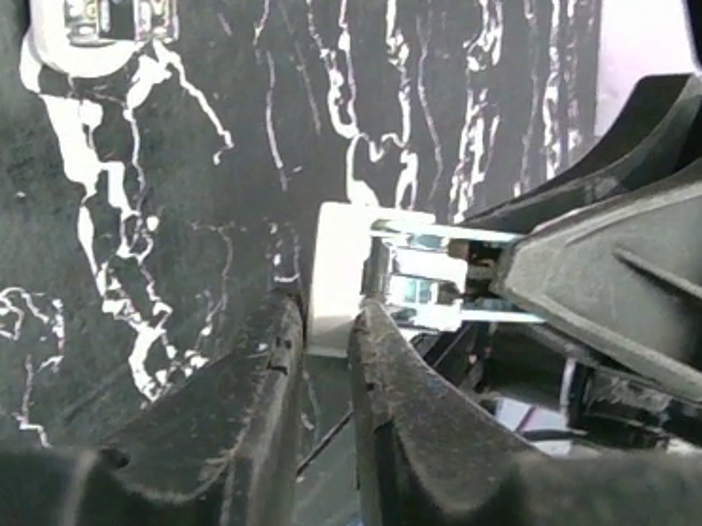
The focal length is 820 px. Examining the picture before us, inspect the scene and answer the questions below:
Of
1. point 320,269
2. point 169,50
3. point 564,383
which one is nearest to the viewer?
point 320,269

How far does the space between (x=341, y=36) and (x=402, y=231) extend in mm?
198

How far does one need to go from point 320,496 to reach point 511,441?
0.33m

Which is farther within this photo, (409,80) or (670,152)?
(409,80)

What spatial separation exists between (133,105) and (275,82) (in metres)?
0.07

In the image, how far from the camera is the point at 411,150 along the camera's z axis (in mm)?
405

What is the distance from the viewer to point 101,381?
0.825 ft

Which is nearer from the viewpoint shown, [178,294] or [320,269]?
[320,269]

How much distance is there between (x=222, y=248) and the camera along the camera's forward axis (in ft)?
0.95

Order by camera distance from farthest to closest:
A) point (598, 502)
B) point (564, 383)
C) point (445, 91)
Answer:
point (564, 383), point (445, 91), point (598, 502)

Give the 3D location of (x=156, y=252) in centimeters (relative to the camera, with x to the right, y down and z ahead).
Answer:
(-6.2, -0.4, 26.1)

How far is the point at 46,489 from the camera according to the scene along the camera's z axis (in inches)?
1.32

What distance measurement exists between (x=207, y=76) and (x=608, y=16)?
1.679 feet

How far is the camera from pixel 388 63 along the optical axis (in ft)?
1.21

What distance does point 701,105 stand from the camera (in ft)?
0.87

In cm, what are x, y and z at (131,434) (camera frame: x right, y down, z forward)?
(-2.3, 1.8, 8.6)

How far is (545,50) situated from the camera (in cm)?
54.9

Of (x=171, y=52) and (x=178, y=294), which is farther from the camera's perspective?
(x=178, y=294)

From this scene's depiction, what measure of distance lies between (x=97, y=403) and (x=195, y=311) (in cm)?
4.9

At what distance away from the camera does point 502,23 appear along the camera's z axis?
472 mm

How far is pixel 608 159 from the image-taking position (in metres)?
0.25

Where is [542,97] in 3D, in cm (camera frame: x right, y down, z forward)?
(13.2, -11.5, 56.2)

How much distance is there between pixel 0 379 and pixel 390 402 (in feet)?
0.52
